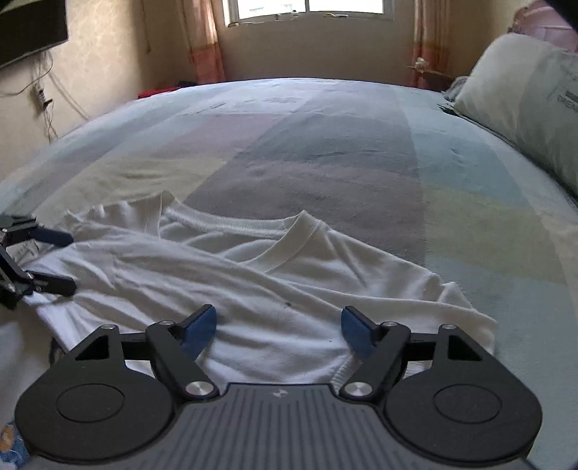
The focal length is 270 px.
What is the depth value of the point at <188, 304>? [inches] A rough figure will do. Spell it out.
Seven inches.

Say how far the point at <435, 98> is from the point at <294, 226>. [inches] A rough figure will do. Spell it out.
Thirty-seven inches.

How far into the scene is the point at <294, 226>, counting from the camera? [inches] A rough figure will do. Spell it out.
Eight inches.

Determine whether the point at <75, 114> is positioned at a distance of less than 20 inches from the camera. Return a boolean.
False

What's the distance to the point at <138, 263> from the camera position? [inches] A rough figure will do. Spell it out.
Eight inches.

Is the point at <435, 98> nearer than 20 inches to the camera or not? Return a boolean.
False

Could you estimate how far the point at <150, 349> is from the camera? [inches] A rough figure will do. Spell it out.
Three inches.

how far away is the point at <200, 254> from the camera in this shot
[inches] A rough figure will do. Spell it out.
Eight inches.

